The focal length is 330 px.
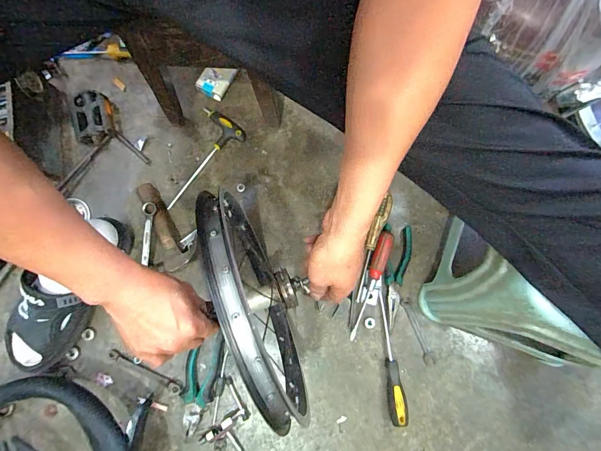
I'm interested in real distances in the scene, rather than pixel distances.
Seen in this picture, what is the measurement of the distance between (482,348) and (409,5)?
55.8 cm

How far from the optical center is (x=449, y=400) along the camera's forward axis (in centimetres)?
56.3

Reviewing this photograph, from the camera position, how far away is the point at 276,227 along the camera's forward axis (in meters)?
0.61

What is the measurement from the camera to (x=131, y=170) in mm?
640

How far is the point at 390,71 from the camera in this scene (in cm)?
25.9

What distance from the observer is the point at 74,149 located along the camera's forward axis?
25.96 inches

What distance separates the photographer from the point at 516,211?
0.36 metres

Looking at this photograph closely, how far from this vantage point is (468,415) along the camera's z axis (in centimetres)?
55.8

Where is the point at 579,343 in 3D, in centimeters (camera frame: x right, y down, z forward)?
(33.4, 14.1, 39.1)

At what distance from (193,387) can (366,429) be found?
11.82 inches

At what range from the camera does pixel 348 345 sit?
57.6cm

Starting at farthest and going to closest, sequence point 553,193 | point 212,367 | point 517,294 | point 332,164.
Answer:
point 332,164 → point 212,367 → point 517,294 → point 553,193

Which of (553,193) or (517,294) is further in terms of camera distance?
(517,294)

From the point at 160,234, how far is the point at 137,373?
0.24 meters

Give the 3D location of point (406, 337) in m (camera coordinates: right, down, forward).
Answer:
(0.187, 0.198, 0.578)

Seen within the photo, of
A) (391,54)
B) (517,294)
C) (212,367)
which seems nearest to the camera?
(391,54)

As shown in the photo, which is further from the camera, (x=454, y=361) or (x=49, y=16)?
(x=454, y=361)

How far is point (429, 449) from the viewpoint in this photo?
0.55m

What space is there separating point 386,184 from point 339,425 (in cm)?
44.4

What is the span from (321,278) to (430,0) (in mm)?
270

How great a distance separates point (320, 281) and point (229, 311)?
11.9 cm

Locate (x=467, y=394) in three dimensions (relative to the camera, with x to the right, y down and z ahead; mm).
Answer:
(287, 292, 563)

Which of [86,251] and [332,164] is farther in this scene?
[332,164]
